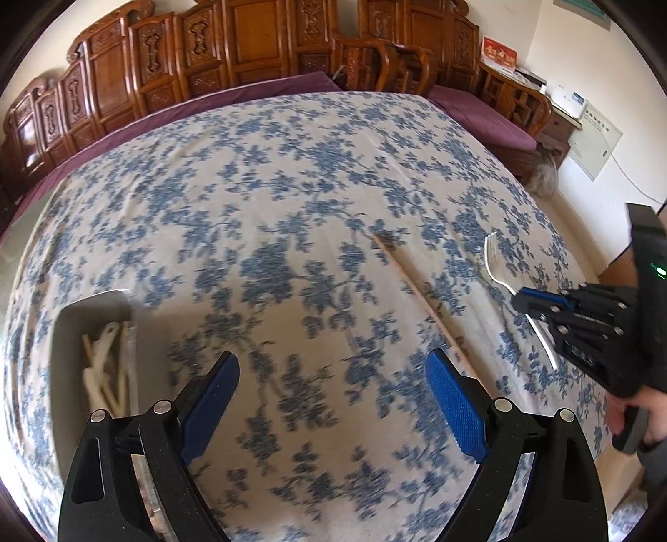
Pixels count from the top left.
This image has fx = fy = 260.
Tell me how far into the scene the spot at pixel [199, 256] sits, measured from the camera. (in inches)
Maybe 9.1 inches.
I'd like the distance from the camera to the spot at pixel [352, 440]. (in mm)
Somewhere near 159 millimeters.
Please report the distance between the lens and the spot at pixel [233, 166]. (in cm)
Its depth is about 30.3 centimeters.
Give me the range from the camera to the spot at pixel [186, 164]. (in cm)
That's 31.0 centimeters.
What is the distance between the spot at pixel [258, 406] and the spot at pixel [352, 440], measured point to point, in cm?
About 7.2 centimeters apart.
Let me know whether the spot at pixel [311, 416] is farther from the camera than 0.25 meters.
no
